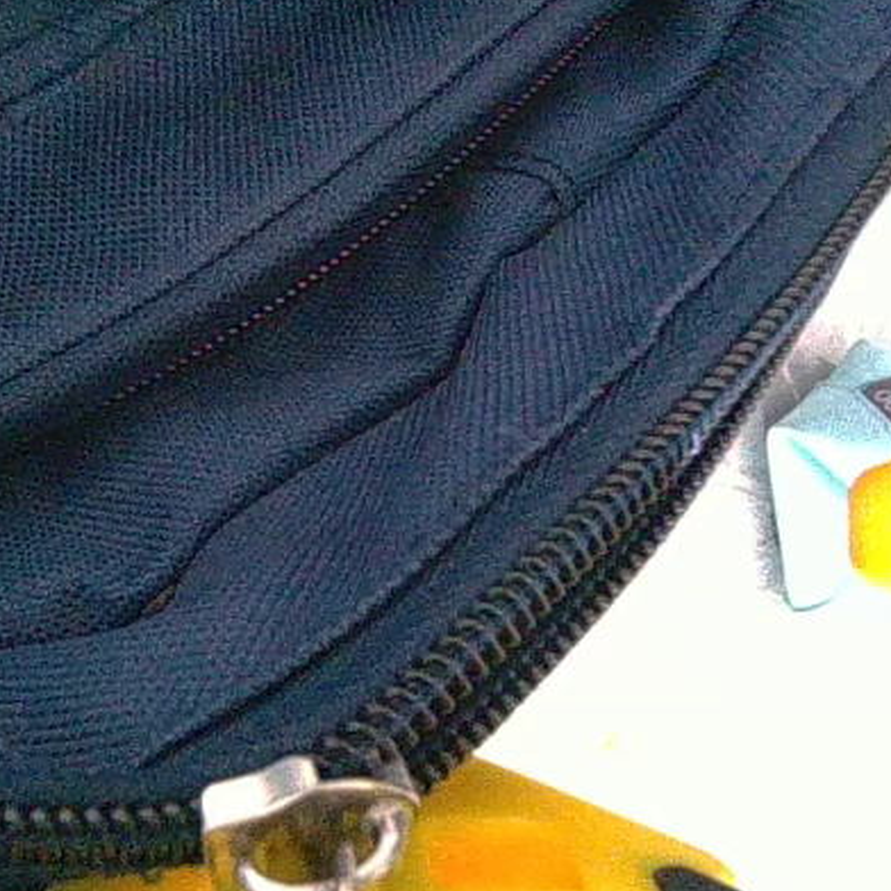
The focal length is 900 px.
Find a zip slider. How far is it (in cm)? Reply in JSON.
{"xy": [303, 844], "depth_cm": 6.5}
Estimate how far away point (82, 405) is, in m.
0.14
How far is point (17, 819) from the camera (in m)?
0.06
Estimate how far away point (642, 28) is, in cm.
16.3
